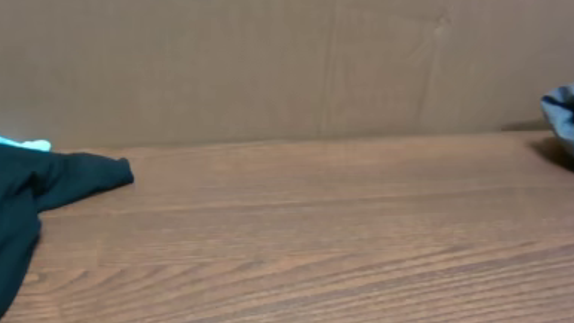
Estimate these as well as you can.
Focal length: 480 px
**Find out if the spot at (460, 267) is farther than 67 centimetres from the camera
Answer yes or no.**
No

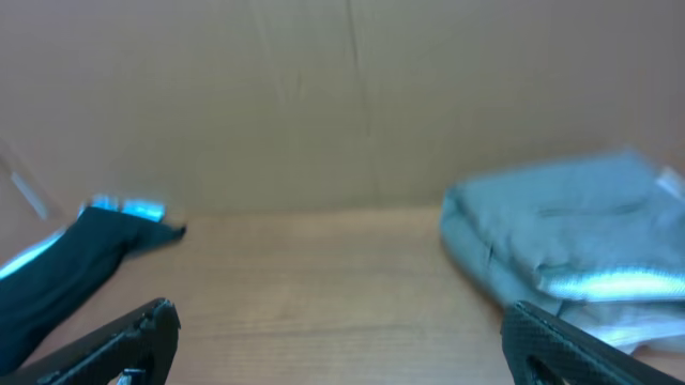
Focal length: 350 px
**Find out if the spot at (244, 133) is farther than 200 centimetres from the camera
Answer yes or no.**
No

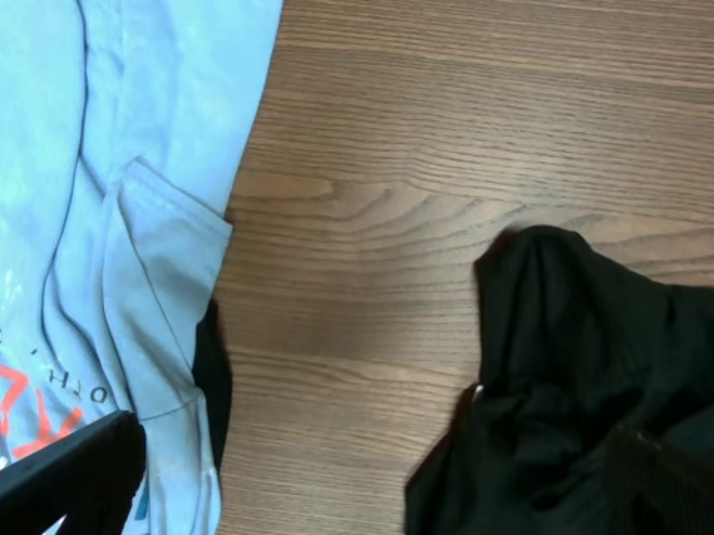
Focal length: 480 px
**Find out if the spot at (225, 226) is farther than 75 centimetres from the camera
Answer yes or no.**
No

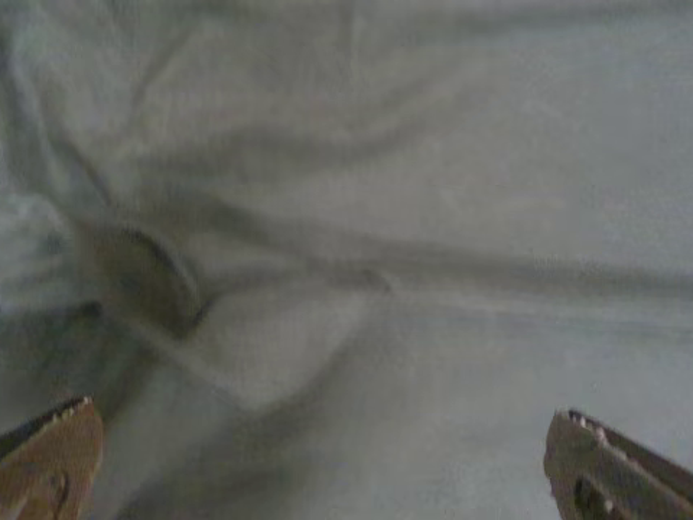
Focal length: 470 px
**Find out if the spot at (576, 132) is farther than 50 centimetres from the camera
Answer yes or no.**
No

